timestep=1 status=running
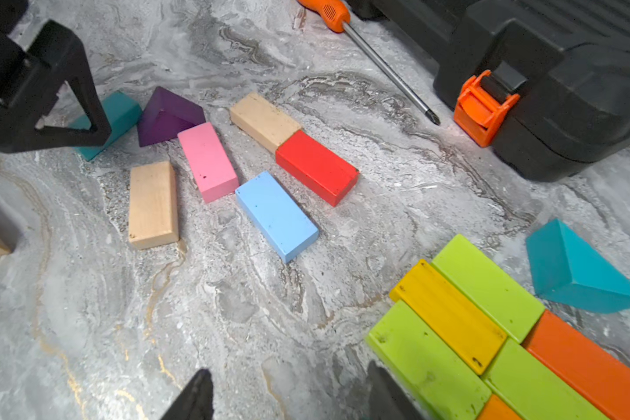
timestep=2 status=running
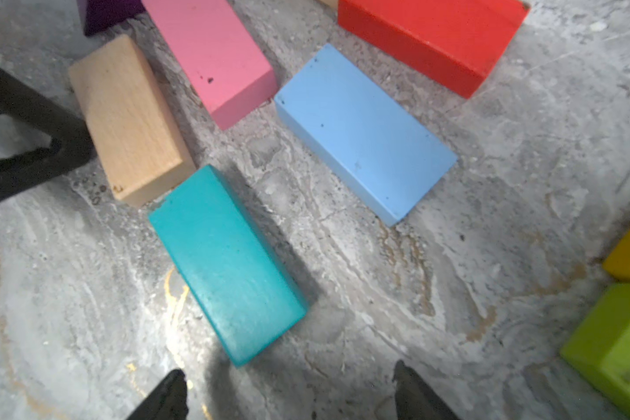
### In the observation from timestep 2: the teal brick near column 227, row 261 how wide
approximately 0.03 meters

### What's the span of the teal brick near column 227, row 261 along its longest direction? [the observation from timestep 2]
approximately 0.06 meters

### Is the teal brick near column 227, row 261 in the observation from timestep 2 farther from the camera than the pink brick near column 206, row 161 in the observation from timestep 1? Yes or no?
no

